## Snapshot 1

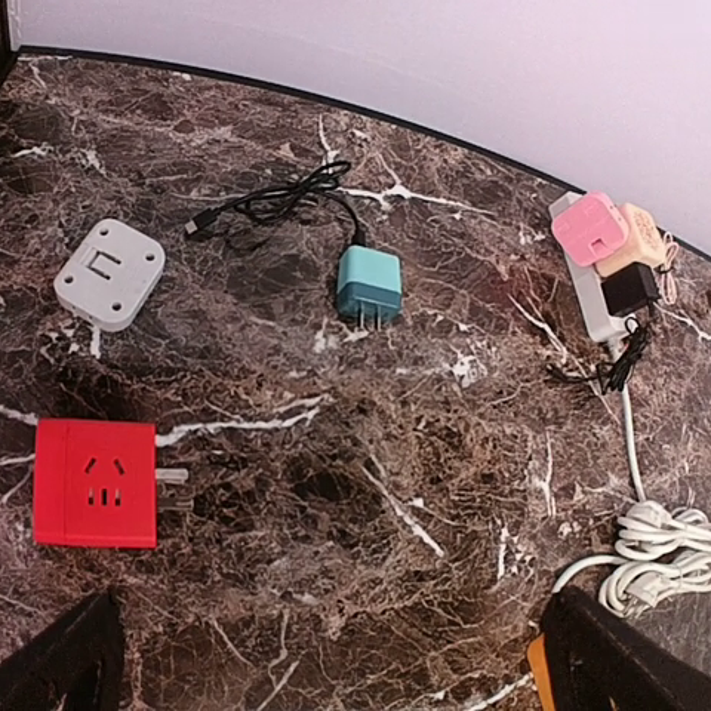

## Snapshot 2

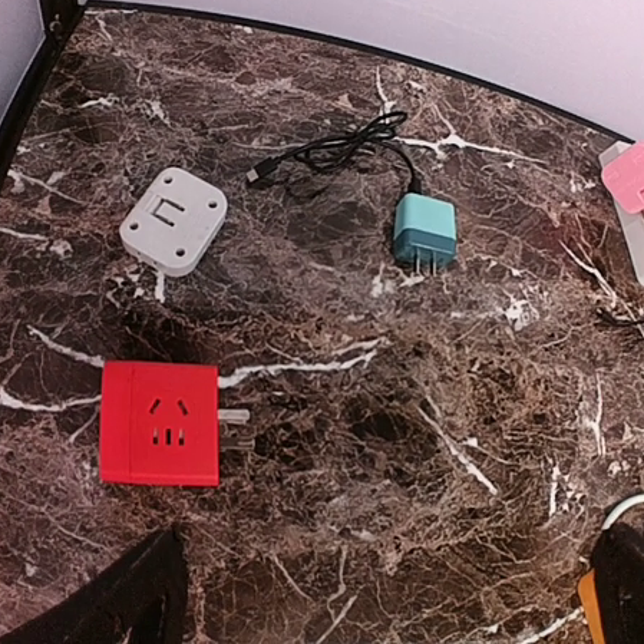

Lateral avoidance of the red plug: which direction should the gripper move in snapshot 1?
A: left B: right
B
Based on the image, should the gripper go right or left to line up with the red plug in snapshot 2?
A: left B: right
A
